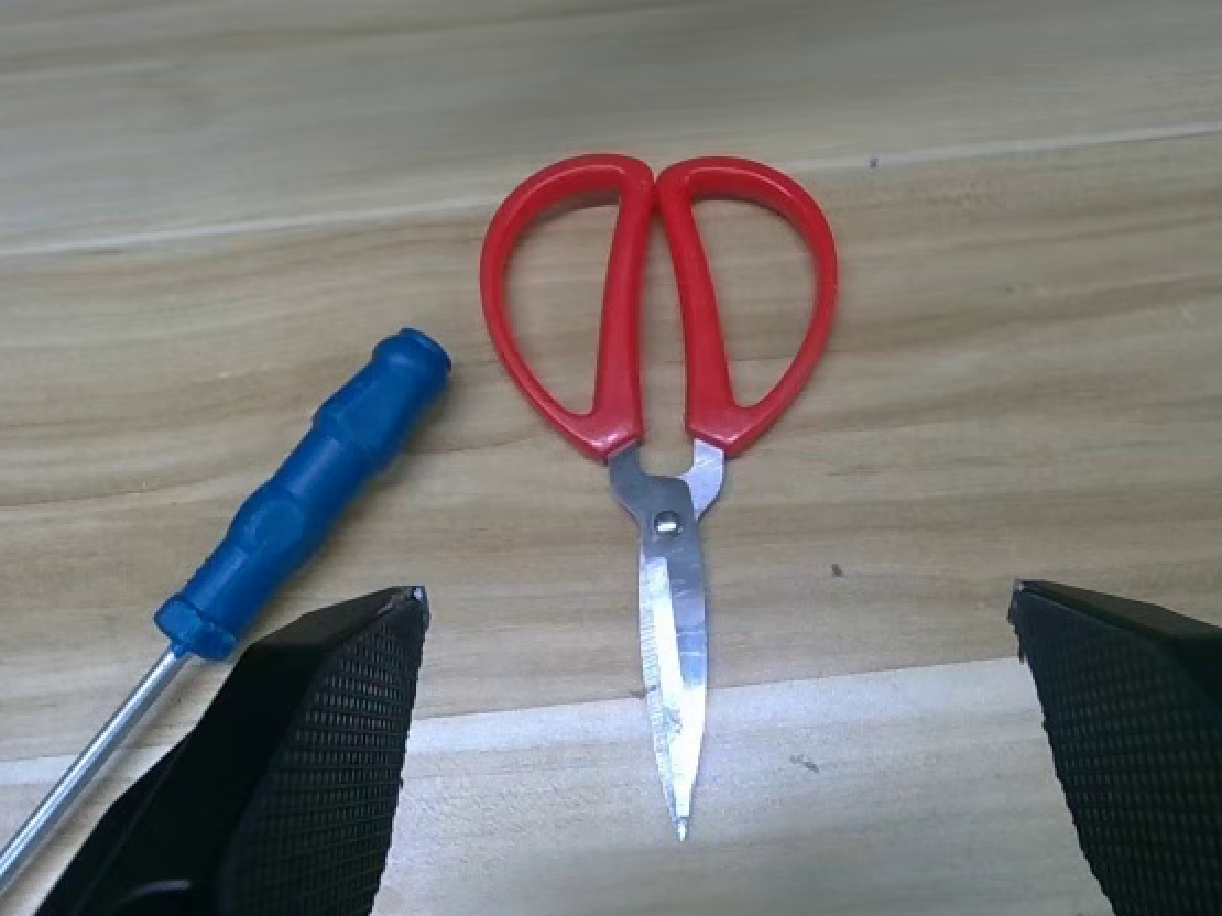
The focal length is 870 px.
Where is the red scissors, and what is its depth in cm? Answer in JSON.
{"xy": [666, 507], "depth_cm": 20.5}
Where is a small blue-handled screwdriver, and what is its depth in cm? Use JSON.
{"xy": [357, 430], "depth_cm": 20.3}
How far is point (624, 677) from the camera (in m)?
0.197
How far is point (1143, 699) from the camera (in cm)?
7.6
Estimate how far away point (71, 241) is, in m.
0.238
